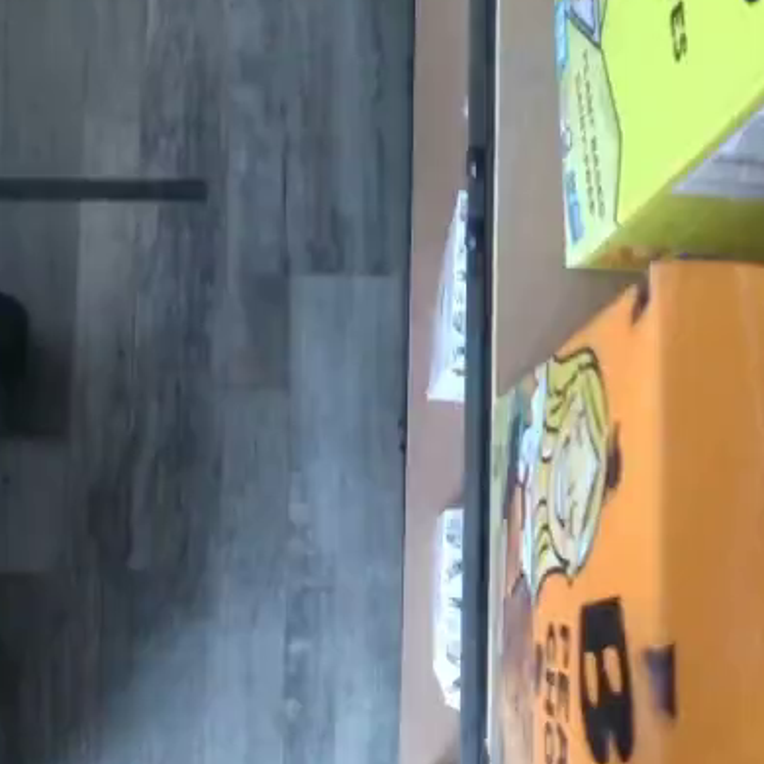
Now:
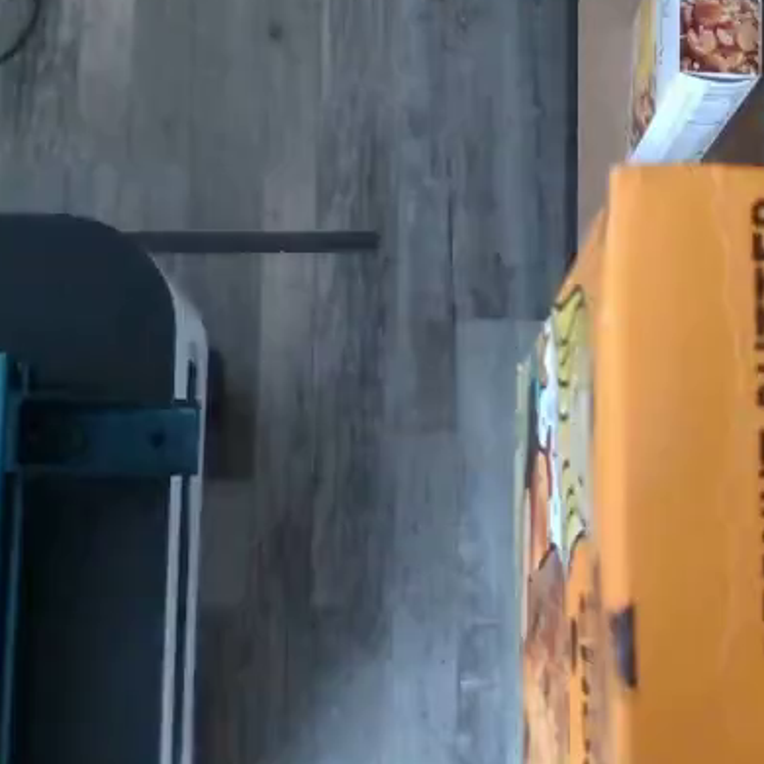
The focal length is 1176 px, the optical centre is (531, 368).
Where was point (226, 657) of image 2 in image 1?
[38, 623]
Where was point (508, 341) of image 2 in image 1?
[345, 296]
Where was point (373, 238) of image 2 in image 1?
[200, 187]
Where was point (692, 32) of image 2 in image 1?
out of view
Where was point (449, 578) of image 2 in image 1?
[278, 540]
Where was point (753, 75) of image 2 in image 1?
hidden
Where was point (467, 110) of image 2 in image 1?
[303, 55]
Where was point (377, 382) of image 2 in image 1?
[203, 338]
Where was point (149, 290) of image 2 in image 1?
out of view
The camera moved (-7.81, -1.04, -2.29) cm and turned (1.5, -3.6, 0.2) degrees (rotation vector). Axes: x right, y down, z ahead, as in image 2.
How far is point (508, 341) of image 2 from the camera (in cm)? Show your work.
In image 1: (345, 296)
Lens distortion: small
Corrected for the turn = (345, 296) rotated by (-1.5, 3.6, -0.2) degrees = (420, 328)
Disparity in x = 420 - 508 = -88 px
Pixels from centre = 420 - 531 = -111 px
Depth = (focal length × move right - pixels from centre × move ahead) / disparity = (1176 × (-7.81) - (-111) × (-2.29)) / (-88) = (-9184.56 - 254.19) / (-88) = -9438.75 / (-88) = 107.3 cm
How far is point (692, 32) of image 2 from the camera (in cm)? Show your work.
In image 1: out of view, so can't triangulate
Depth ≈ 82.0 cm
